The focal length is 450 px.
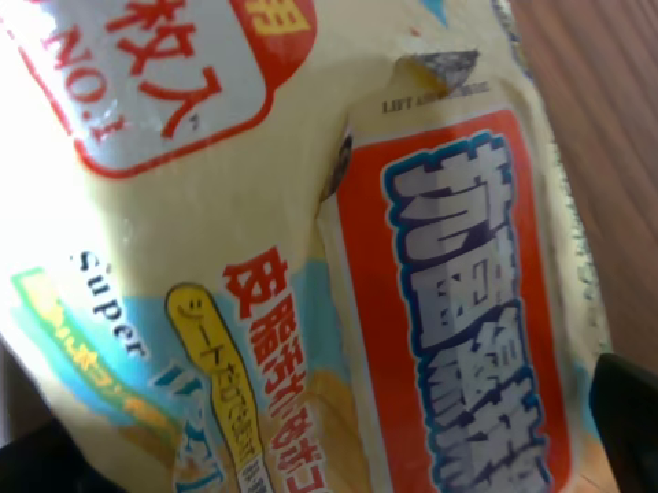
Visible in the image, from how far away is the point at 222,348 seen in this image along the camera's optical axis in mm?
66

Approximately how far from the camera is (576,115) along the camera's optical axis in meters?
0.149

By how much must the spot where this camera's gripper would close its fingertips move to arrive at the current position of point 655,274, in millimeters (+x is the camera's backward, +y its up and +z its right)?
(-76, 23, 126)

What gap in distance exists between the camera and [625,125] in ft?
0.524

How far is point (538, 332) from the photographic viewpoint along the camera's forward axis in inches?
3.48

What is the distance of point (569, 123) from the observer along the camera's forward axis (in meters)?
0.148

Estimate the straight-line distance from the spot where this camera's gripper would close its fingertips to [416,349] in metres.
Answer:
0.024

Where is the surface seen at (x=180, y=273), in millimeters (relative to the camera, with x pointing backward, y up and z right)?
(-62, -4, -20)

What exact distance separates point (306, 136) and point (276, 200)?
11 millimetres

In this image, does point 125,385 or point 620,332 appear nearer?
point 125,385

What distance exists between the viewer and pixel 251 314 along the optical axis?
0.220 feet

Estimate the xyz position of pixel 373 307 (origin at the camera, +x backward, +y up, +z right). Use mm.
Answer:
(-77, -11, 8)

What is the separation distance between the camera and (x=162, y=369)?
6.4 centimetres

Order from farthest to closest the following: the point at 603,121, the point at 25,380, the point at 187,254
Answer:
the point at 603,121 → the point at 25,380 → the point at 187,254

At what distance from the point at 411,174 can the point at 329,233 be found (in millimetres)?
17

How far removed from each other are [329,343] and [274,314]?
13mm

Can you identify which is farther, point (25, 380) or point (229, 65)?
point (25, 380)

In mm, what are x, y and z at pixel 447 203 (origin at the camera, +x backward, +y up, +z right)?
(-77, 8, 21)

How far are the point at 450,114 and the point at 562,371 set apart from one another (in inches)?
2.35

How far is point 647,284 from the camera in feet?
0.554

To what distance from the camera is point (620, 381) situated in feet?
0.270

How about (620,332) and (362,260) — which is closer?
(362,260)

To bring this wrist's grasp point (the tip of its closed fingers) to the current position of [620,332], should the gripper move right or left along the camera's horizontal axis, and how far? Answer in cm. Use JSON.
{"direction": "right", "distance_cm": 10.7}

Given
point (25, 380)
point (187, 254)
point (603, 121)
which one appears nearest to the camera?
point (187, 254)

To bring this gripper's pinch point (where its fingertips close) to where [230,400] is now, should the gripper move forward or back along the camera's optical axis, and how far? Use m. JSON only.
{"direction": "back", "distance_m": 0.026}

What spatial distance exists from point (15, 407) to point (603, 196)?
18.3 centimetres

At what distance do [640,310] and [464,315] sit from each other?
5.18 inches
